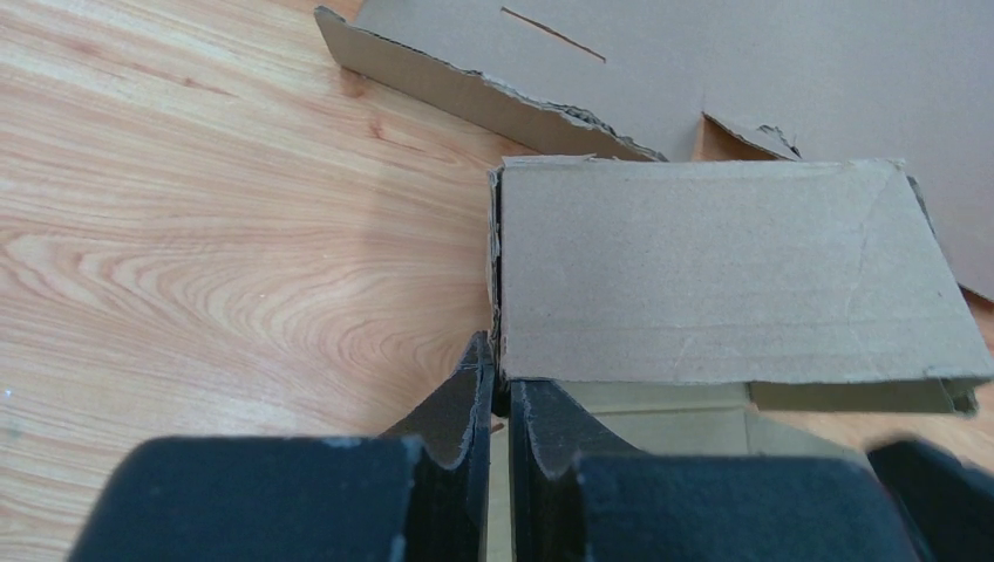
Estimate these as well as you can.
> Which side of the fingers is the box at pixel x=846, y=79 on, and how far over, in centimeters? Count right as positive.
+21.2
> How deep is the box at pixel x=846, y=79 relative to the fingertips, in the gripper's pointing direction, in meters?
0.215
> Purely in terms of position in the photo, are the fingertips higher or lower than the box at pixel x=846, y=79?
lower
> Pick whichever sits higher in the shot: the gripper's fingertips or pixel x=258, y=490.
the gripper's fingertips
